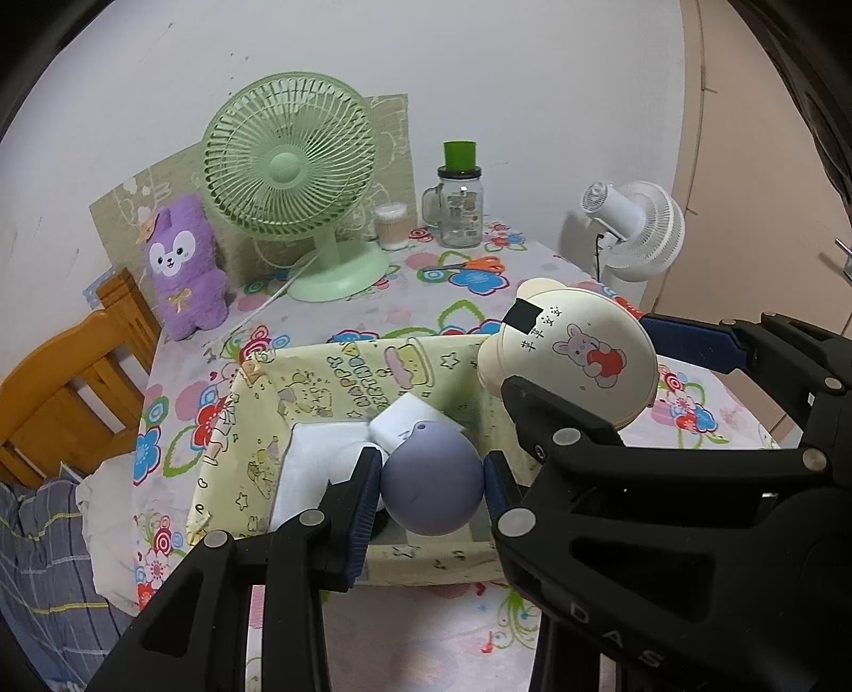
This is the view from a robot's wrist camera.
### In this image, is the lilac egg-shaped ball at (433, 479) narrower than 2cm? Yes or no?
no

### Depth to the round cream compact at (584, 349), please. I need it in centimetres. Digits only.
12.6

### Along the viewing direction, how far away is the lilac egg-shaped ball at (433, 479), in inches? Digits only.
4.3

